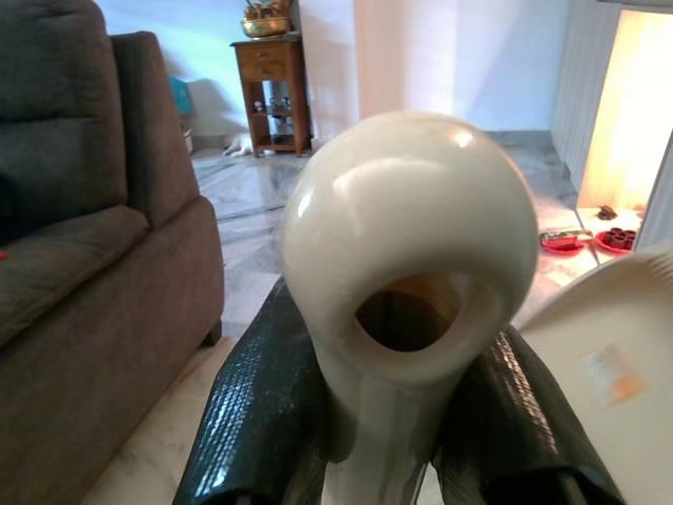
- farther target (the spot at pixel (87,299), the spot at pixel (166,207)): The spot at pixel (166,207)
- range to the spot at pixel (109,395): 79.0 cm
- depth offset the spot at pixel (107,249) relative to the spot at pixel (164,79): -12.5 cm
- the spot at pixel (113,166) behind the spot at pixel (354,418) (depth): 74.8 cm
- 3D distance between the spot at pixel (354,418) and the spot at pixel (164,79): 98.3 cm
